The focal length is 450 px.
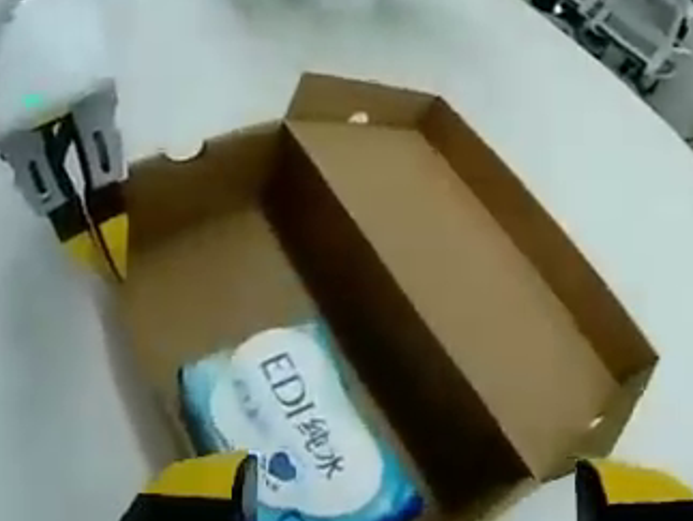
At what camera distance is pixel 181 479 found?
0.283 ft

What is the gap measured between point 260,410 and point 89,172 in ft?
0.570

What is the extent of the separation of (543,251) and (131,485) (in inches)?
13.72

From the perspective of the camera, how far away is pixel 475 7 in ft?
2.614

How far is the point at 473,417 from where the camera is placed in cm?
23.0

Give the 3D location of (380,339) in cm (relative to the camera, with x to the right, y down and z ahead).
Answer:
(2.2, 5.1, 29.0)

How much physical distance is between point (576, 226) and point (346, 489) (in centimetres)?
38.6

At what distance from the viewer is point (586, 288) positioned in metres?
0.313

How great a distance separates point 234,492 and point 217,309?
0.251 meters

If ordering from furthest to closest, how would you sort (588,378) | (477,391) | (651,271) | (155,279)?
(651,271) → (155,279) → (588,378) → (477,391)

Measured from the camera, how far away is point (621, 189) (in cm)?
51.7

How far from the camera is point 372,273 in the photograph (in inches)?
10.87

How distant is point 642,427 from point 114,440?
42.3 centimetres

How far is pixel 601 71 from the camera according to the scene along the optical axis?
754 millimetres

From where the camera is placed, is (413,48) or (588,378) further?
(413,48)

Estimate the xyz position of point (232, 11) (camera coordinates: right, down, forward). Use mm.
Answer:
(-184, -376, 604)

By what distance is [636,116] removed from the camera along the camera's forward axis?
66.8 cm

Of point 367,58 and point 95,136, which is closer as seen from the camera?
point 95,136

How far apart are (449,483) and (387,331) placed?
0.110 metres

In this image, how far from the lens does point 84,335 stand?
0.296m

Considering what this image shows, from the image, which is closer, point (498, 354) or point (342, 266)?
point (498, 354)

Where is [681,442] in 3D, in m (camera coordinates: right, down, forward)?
(0.308, 0.175, 0.315)

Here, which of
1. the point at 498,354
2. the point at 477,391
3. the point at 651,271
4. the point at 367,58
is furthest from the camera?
the point at 367,58
